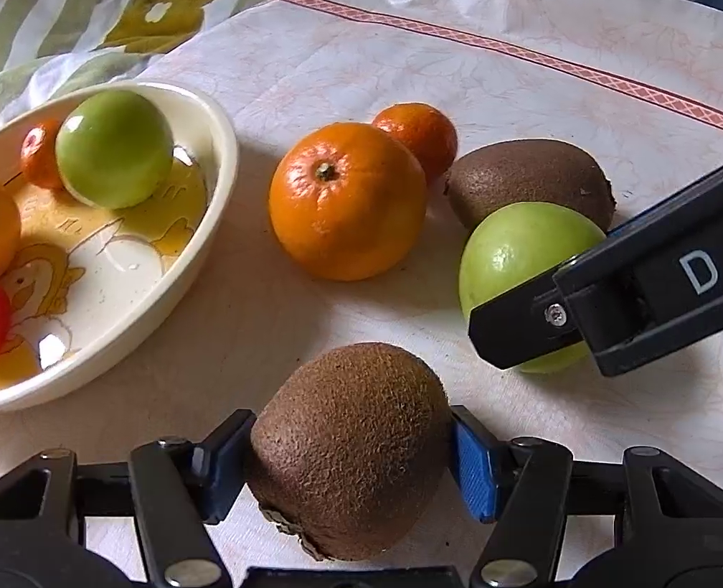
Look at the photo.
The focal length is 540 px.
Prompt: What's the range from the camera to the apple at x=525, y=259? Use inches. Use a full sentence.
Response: The apple at x=525, y=259 has a depth from the camera of 6.0 in.

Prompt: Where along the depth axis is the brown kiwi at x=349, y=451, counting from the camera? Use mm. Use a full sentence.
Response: Measured from the camera, the brown kiwi at x=349, y=451 is 119 mm away.

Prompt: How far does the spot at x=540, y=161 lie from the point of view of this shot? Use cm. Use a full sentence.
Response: The camera sees the spot at x=540, y=161 at a depth of 19.2 cm.

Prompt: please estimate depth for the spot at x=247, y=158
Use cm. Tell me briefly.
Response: The spot at x=247, y=158 is at a depth of 26.1 cm.

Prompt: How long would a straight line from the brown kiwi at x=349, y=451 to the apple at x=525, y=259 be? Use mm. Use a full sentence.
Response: A string stretched from the brown kiwi at x=349, y=451 to the apple at x=525, y=259 would measure 76 mm.

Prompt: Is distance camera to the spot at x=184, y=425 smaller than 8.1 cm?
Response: no

